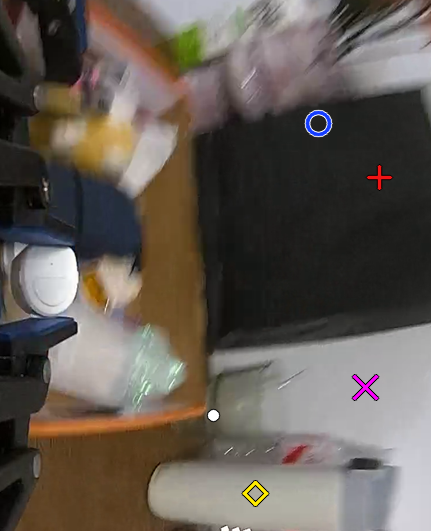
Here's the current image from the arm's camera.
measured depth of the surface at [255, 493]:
328 mm
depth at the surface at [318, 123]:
447 mm
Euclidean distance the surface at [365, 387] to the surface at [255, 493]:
186 mm
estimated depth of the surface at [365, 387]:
447 mm
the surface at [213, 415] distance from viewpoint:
409 mm
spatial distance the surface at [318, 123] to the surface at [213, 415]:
326 mm
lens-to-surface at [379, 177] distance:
403 mm
